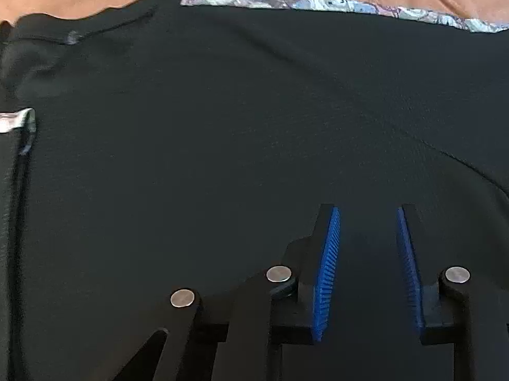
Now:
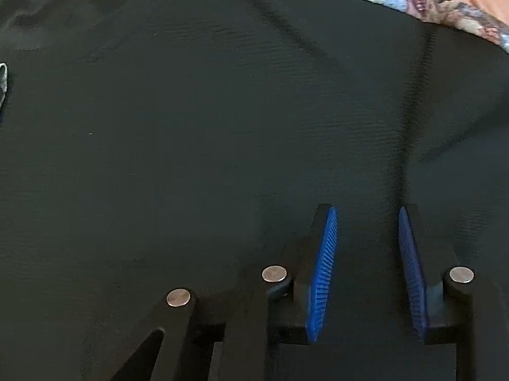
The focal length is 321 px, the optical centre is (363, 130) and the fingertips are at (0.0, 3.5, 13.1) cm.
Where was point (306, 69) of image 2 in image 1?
[291, 78]
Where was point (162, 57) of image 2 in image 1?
[167, 88]
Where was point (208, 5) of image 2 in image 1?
[200, 41]
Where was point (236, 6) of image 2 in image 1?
[223, 38]
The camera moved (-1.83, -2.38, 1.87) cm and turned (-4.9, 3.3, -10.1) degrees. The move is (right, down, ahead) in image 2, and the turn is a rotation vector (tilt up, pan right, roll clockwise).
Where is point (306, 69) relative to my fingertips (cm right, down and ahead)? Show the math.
Match in image 1: (291, 78)
Lens distortion: small
With the camera's turn undone = (291, 78) rotated by (4.9, -3.3, 10.1) degrees = (283, 35)
Disparity in y = 35 − 69 = -34 px
Pixels from centre = 35 − 130 = -95 px
Depth = (focal length × move down − pixels from centre × move ahead) / disparity = (321 × (-2.38) − (-95) × 1.87) / (-34) = (-763.98 − (-177.65)) / (-34) = -586.33 / (-34) = 17.2 cm
Right of the camera = (x − centre x) × depth / focal length = (306 − 363) × 17.2 / 321 = -3.1 cm
Down from the camera = (y − centre y) × depth / focal length = (69 − 130) × 17.2 / 321 = -3.3 cm
Offset = (right, down, depth) − fingertips = (-3.1, -3.3, 17.2) − (0.0, 3.5, 13.1) = (-3.1, -6.8, 4.1) cm
Would the fingertips close on that exact spot? no
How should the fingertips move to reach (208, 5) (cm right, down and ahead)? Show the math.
Match in image 1: (200, 41)
Lens distortion: large, but it has little effect on this depth
With the camera's turn undone = (200, 41) rotated by (4.9, -3.3, 10.1) degrees = (192, -24)
Disparity in y = -24 − 5 = -29 px
Pixels from centre = -24 − 130 = -154 px
Depth = (focal length × move down − pixels from centre × move ahead) / disparity = (321 × (-2.38) − (-154) × 1.87) / (-29) = (-763.98 − (-287.98)) / (-29) = -476 / (-29) = 16.4 cm
Right of the camera ≈ -9.2 cm
Down from the camera ≈ -7.4 cm
Offset = (right, down, depth) − fingertips = (-9.2, -7.4, 16.4) − (0.0, 3.5, 13.1) = (-9.2, -10.9, 3.3) cm
Would the fingertips close on that exact spot? no
